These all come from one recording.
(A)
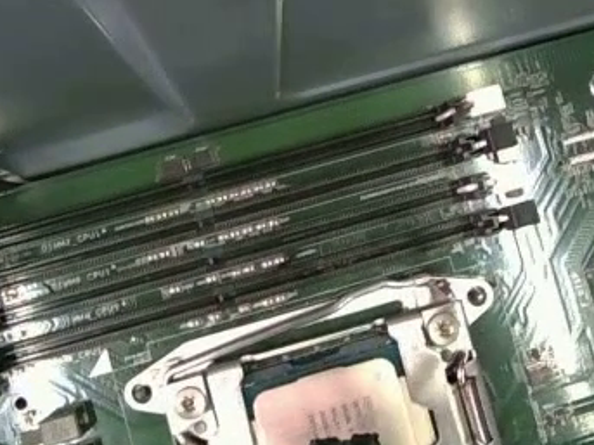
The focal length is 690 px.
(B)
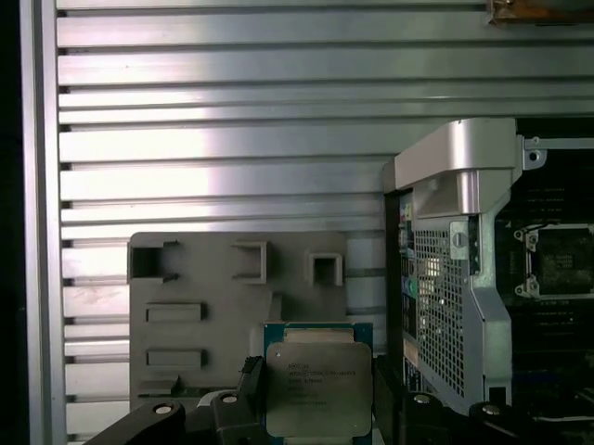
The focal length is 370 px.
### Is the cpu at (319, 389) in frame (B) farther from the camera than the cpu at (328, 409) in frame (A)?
no

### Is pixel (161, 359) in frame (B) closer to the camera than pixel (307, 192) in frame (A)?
no

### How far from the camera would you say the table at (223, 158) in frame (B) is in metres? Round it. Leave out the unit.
0.38

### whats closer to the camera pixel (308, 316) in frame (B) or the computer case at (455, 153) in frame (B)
computer case at (455, 153) in frame (B)

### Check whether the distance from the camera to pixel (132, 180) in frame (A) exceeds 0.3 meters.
no

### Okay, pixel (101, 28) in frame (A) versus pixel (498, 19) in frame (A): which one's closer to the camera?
pixel (101, 28) in frame (A)

